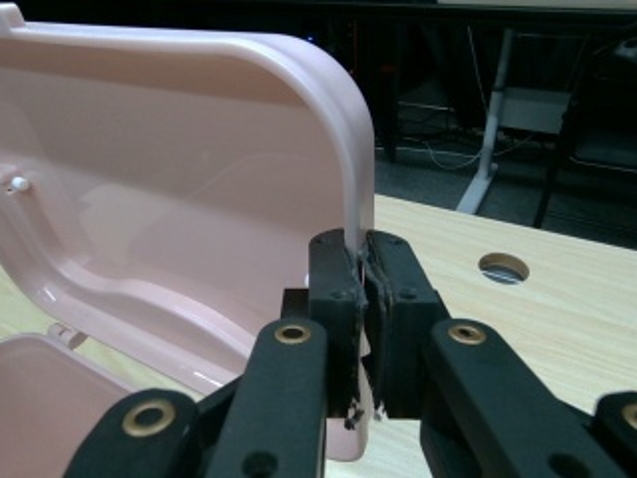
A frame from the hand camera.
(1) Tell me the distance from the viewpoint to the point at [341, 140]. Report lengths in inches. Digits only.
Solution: 3.5
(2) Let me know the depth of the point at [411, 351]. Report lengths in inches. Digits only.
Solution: 3.0
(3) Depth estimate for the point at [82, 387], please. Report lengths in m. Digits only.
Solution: 0.252
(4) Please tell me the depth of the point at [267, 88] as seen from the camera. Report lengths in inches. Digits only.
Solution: 4.3
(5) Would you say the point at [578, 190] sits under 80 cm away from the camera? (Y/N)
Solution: N.
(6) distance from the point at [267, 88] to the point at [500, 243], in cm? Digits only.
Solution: 43.5
